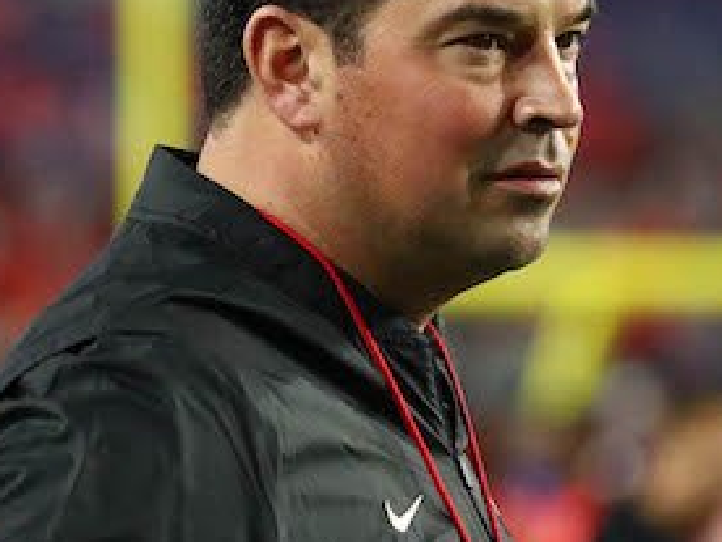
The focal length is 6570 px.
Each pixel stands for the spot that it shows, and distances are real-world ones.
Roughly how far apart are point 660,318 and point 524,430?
156cm

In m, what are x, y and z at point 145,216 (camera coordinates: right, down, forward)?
(-0.17, -0.04, 5.26)

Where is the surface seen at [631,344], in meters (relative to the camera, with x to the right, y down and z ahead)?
(1.21, 0.33, 29.27)

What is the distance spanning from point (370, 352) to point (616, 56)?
27.6 meters

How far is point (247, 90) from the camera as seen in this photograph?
5.34 m

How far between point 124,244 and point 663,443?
1053 centimetres

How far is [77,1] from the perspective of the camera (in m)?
33.5

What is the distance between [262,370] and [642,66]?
90.7ft

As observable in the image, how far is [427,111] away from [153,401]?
23.1 inches

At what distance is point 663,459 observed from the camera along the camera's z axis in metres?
15.6

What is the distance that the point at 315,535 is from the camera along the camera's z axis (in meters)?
4.87

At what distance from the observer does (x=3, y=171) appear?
107 ft

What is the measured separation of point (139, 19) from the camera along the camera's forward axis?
2541cm

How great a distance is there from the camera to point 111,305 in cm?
496

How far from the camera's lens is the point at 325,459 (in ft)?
16.3

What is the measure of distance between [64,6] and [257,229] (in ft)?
93.1

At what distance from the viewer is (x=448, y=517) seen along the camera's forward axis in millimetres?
5218

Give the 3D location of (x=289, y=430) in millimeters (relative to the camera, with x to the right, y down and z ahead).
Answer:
(-54, 120, 4931)
